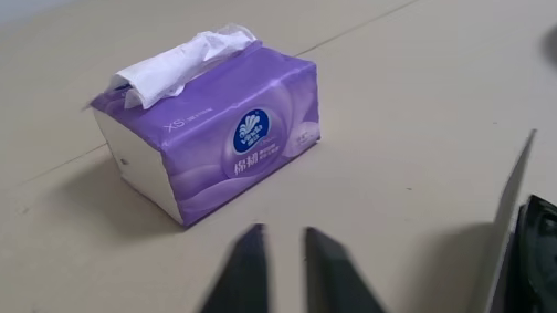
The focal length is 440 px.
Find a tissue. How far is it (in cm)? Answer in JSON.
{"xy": [234, 116], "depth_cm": 24.5}
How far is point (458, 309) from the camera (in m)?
0.194
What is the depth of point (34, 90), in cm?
48.8
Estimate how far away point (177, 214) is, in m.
0.258
